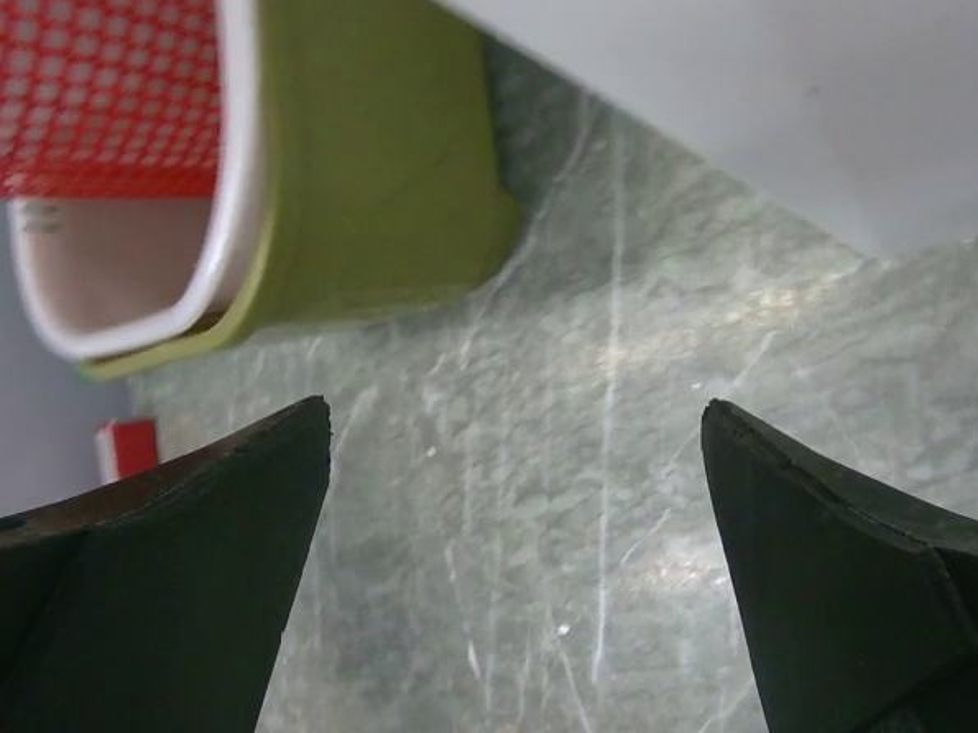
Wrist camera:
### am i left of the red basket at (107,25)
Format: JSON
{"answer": false}

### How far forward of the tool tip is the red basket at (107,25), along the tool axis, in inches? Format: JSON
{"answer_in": 7.4}

